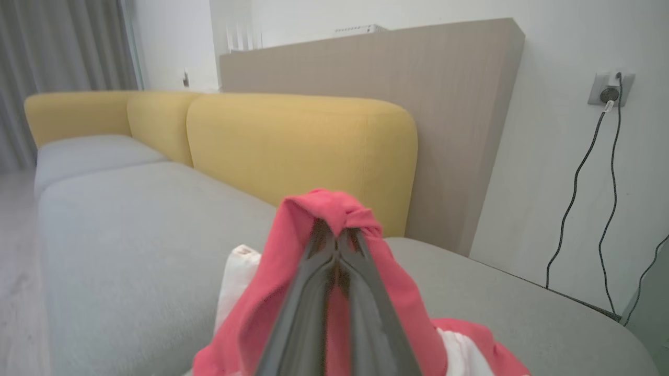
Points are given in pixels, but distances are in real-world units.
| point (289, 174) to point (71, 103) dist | 7.0 ft |
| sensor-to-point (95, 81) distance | 8.1 ft |
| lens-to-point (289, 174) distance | 2.7 ft |
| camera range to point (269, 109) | 2.8 ft |
